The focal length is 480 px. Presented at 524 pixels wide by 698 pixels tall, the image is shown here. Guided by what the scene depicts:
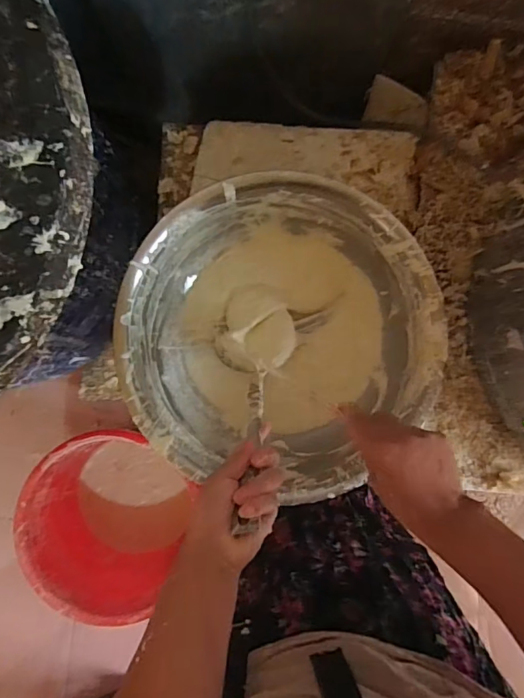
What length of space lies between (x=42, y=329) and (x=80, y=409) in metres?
0.841

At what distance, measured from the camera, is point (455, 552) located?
0.413m

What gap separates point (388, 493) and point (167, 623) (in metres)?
0.216

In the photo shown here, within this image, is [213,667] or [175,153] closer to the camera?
[213,667]

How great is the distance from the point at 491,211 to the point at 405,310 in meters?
0.213

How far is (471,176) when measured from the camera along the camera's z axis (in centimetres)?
70.2

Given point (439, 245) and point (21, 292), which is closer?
point (21, 292)

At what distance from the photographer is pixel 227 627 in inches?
16.02

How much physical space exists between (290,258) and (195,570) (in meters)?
0.437

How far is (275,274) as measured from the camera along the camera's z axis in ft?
2.302

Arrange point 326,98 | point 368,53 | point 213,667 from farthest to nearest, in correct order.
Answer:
point 326,98
point 368,53
point 213,667

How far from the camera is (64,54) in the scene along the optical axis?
0.482 m

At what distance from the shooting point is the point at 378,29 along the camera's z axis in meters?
0.693

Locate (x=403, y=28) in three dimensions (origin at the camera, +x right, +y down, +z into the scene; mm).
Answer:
(201, -453, 684)

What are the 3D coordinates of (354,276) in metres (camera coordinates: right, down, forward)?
(0.132, -0.104, 0.691)

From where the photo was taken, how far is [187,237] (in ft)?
2.021

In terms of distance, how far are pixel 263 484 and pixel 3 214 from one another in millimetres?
357

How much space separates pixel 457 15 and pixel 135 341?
60.9cm

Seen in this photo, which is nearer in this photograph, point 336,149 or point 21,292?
point 21,292

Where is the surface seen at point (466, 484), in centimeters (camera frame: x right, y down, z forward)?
(29.9, 19.8, 70.8)

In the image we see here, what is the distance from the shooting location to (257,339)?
2.187 ft

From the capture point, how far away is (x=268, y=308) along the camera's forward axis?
0.669 metres

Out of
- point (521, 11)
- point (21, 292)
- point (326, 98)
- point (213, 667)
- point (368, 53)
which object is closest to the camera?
point (213, 667)
